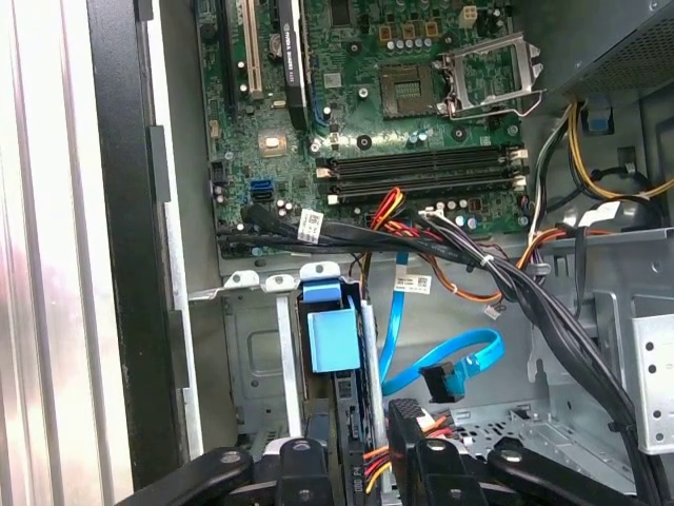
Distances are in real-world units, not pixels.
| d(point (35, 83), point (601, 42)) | 413 millimeters |
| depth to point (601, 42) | 242 millimeters |
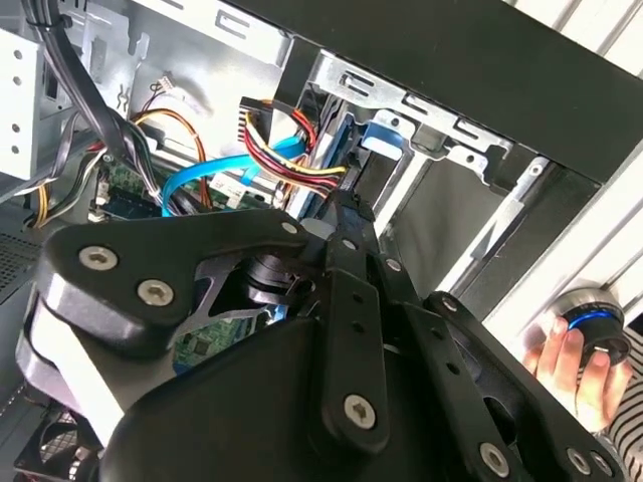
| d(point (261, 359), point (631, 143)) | 156 millimeters |
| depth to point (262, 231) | 106 millimeters |
